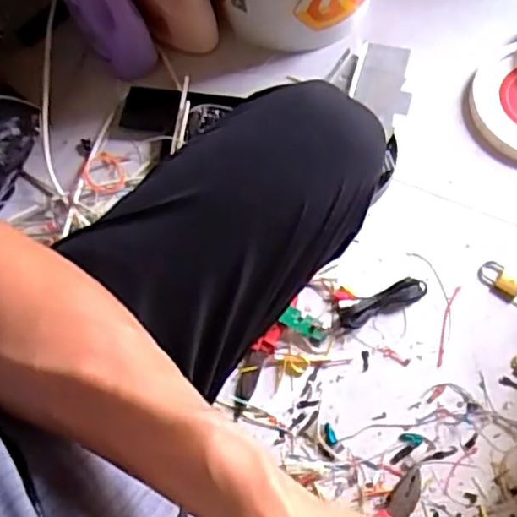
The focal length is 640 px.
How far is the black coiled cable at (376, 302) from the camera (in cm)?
84.4
